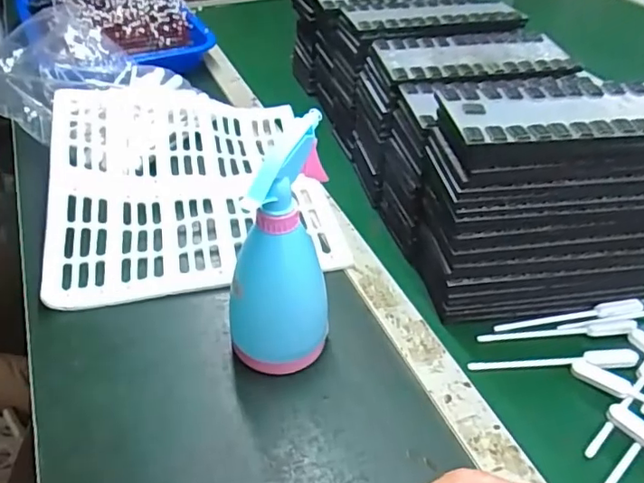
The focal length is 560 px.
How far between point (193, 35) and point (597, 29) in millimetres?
969

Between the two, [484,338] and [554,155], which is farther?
[484,338]

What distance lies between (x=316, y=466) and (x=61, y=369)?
228 millimetres

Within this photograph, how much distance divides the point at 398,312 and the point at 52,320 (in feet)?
1.040

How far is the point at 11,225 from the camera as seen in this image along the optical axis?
0.813m

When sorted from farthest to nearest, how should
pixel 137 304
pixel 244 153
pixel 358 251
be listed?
pixel 244 153
pixel 358 251
pixel 137 304

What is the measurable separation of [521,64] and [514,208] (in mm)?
198

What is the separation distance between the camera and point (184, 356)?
47.9 centimetres

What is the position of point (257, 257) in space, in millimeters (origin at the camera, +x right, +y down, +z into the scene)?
(-49, 12, 420)

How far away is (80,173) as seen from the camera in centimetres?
58.4

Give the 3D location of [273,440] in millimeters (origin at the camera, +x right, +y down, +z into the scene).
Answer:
(-37, 151, 426)

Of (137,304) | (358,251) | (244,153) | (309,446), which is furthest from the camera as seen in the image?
(244,153)

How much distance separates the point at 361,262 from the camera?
56.9 centimetres

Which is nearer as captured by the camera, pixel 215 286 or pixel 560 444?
pixel 560 444

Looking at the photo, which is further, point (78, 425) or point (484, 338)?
point (484, 338)

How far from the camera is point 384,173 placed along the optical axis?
600mm

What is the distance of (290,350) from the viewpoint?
456 mm

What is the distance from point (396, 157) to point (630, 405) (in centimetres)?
29.5

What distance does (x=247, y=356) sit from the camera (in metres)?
0.458

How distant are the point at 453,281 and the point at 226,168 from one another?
30.9cm

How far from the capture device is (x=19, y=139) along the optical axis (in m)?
0.669

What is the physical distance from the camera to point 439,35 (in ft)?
2.014

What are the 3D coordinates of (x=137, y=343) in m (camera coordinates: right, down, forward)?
(-0.163, 0.090, 0.486)
